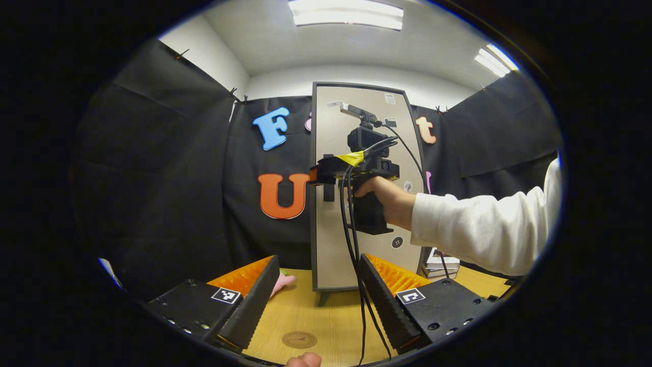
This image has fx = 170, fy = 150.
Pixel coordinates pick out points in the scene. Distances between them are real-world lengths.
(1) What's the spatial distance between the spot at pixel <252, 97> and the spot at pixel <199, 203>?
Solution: Around 1375mm
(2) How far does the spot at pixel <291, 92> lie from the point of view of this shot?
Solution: Around 1434mm
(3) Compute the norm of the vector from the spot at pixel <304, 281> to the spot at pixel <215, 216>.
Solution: Around 740mm
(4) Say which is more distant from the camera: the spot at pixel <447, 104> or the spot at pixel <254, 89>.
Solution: The spot at pixel <254, 89>
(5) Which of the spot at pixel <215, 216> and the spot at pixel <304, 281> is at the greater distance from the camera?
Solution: The spot at pixel <215, 216>
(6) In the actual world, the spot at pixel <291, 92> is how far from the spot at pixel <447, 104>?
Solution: Around 1692mm
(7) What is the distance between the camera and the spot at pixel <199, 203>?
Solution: Around 803mm
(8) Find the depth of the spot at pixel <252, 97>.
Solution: Around 1427mm
